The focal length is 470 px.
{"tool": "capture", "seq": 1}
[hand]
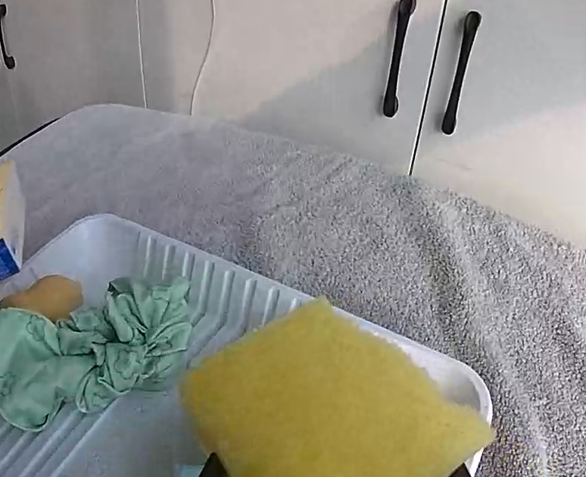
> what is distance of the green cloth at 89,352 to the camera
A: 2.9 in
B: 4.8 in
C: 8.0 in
C: 8.0 in
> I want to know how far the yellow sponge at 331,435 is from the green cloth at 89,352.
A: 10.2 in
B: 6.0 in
B: 6.0 in
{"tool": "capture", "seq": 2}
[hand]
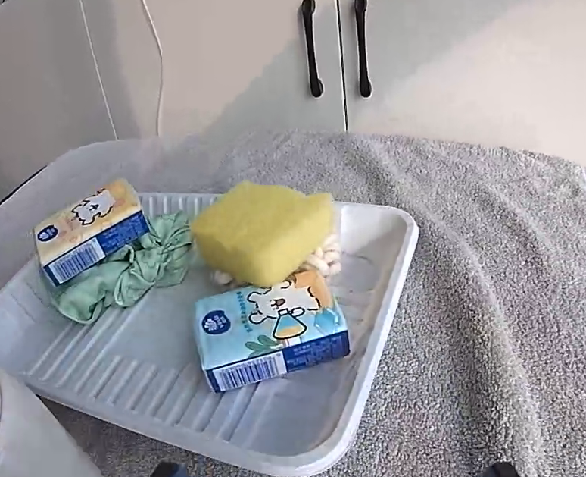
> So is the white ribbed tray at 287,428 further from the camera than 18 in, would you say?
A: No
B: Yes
A: No
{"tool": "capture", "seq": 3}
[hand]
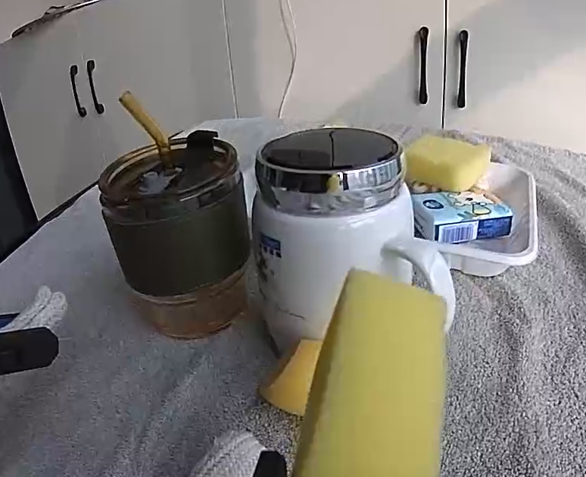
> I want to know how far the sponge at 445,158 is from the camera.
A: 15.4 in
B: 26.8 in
A: 15.4 in
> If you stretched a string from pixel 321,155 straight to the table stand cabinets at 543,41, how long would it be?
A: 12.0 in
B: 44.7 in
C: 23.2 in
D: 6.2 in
C: 23.2 in
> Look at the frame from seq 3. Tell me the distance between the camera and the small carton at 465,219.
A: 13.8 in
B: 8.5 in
A: 13.8 in
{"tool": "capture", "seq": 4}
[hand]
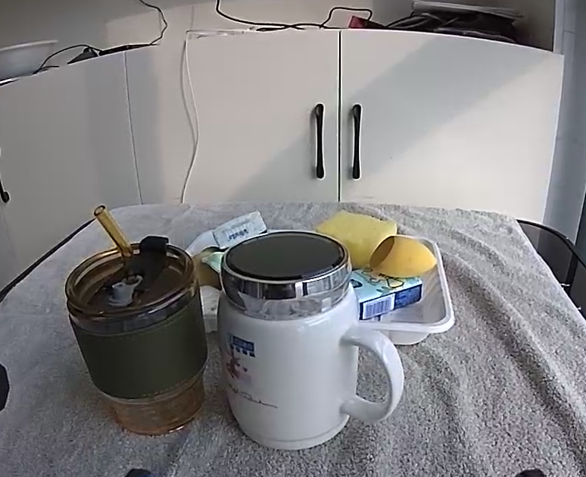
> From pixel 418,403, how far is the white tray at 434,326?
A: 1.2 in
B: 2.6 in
B: 2.6 in
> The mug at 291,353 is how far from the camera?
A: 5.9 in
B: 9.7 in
B: 9.7 in
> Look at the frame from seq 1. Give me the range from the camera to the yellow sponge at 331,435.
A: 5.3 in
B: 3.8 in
B: 3.8 in
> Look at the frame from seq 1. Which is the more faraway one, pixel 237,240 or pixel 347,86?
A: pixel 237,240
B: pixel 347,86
B: pixel 347,86
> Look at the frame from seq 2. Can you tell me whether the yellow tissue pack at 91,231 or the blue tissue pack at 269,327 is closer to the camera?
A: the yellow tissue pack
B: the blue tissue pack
B: the blue tissue pack
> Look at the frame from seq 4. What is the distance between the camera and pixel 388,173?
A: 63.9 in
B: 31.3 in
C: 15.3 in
B: 31.3 in
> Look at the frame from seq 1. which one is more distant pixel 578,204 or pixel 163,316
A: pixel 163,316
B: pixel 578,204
B: pixel 578,204
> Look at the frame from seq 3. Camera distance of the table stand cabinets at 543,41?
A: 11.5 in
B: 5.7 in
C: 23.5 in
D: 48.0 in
C: 23.5 in
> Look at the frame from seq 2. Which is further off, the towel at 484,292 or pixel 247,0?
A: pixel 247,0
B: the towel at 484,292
A: pixel 247,0
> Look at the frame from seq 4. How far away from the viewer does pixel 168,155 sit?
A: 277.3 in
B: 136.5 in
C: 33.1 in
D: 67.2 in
C: 33.1 in
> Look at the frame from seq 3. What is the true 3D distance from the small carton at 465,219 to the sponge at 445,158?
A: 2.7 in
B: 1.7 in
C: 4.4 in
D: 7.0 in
A: 2.7 in
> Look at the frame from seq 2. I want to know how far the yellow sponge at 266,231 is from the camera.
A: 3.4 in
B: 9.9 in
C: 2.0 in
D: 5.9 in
B: 9.9 in
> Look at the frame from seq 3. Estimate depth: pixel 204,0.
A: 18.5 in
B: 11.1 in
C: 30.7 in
C: 30.7 in
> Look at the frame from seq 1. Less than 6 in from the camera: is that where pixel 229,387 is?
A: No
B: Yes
B: Yes
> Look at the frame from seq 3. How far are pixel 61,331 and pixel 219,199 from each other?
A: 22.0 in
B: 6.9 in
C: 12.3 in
B: 6.9 in
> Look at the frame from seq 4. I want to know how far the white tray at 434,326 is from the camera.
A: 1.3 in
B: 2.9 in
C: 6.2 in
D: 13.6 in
D: 13.6 in
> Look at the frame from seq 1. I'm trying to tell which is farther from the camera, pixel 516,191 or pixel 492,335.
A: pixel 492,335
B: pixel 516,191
B: pixel 516,191
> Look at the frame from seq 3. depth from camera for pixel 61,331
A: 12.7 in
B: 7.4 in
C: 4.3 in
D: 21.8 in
A: 12.7 in
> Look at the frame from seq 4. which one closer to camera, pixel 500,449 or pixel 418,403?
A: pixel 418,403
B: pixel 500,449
B: pixel 500,449
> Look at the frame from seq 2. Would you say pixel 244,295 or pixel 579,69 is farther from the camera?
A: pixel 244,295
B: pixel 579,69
B: pixel 579,69
